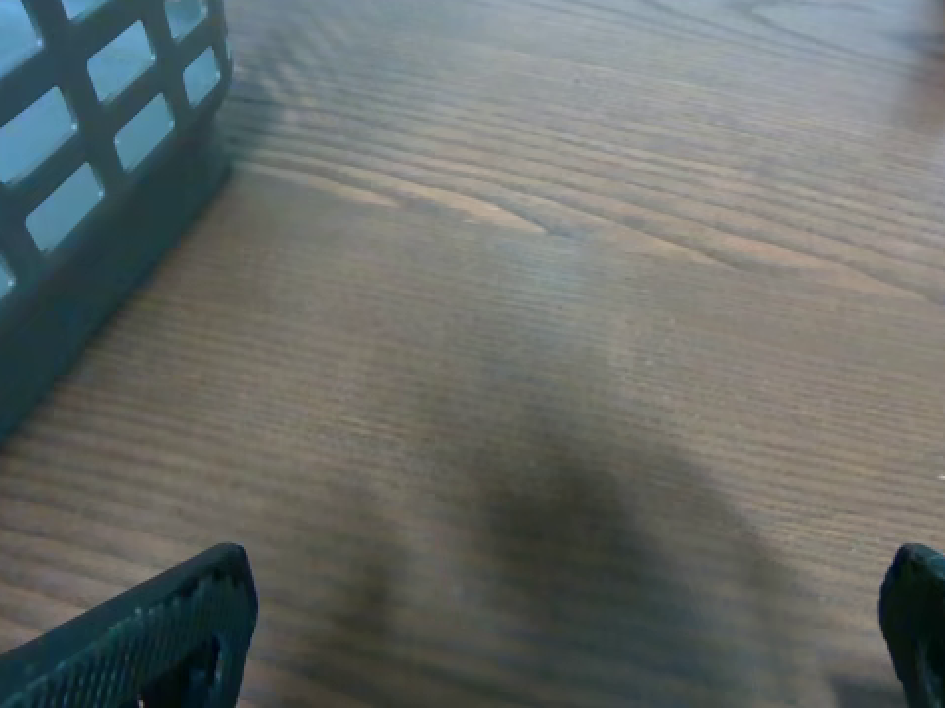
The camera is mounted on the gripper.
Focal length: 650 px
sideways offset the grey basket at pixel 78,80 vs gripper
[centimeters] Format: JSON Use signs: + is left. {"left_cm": 12}
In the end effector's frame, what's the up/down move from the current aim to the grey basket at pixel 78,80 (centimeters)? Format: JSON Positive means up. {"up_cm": 6}
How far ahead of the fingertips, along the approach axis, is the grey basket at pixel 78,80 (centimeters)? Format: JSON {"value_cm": 10}
